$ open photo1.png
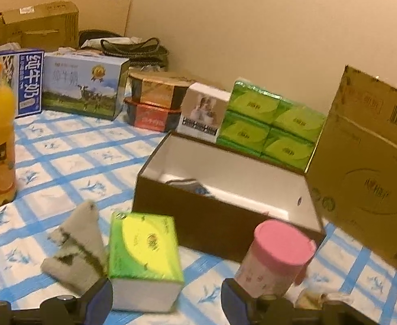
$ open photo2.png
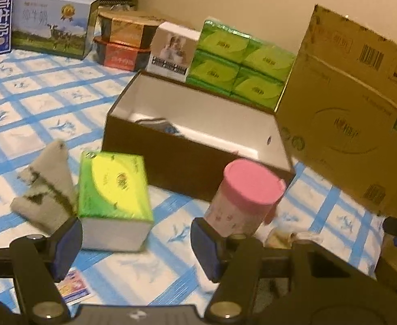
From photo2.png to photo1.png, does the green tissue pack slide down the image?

yes

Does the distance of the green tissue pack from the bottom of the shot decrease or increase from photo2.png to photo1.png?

decrease

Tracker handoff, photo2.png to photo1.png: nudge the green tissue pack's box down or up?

down

